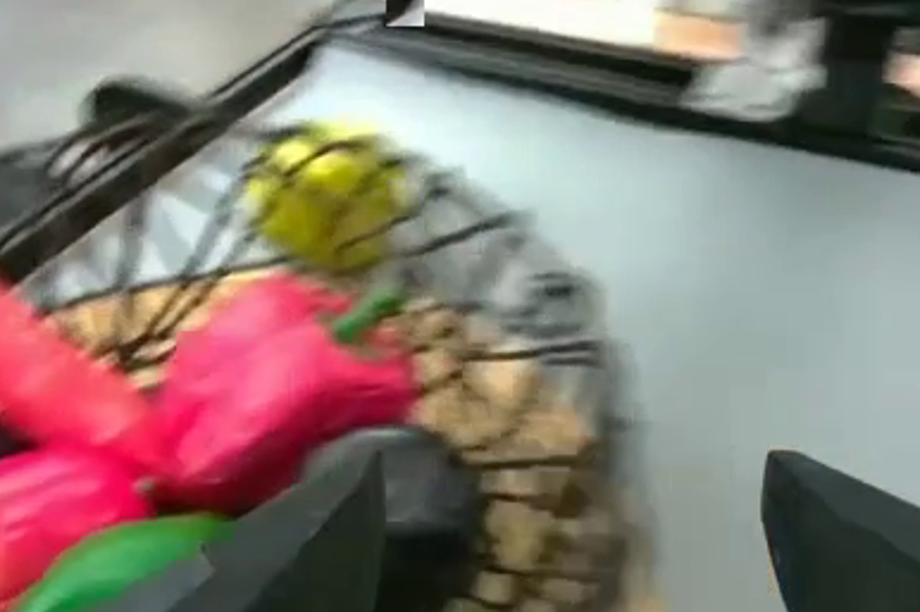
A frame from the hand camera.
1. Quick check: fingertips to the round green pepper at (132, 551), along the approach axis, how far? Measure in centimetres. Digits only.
7.4
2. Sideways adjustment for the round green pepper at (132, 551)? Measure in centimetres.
left 10.8
